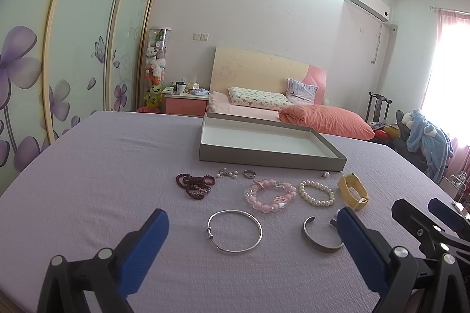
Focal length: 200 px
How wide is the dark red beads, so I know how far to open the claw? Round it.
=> 0.05 m
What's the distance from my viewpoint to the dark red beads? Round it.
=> 0.30 m
